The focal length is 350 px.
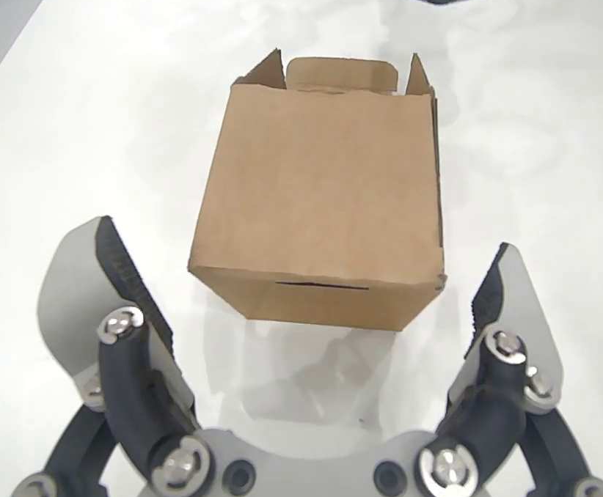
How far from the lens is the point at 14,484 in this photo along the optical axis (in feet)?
0.54

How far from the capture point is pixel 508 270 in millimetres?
100

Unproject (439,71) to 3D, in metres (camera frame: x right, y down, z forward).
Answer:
(0.101, -0.130, 0.244)

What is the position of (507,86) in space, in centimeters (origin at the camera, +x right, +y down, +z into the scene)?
(14.7, -11.6, 23.5)

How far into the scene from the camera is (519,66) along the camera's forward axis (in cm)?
24.2

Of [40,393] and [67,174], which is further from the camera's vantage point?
[67,174]

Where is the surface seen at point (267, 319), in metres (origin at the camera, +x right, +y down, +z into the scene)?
(-0.017, 0.037, 0.184)

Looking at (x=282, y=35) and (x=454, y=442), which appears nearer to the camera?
(x=454, y=442)

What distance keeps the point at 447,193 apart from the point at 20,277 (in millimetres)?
256

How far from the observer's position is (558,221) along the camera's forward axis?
0.635ft

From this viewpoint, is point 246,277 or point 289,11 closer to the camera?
point 246,277

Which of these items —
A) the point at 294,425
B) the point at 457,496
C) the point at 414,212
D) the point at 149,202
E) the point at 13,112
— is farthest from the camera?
the point at 13,112

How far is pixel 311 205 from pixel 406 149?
0.136ft

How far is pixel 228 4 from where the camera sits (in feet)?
0.94

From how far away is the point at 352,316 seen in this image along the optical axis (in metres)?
0.15

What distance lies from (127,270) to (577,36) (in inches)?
14.05

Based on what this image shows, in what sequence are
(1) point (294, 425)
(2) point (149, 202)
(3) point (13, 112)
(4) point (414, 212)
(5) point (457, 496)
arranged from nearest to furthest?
(5) point (457, 496)
(4) point (414, 212)
(1) point (294, 425)
(2) point (149, 202)
(3) point (13, 112)

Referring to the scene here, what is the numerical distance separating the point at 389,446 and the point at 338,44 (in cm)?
27.6

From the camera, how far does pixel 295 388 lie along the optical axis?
6.72 inches

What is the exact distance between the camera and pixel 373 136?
0.417 ft

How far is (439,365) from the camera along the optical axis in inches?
6.67

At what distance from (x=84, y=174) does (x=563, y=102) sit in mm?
331

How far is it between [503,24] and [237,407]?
33.3cm
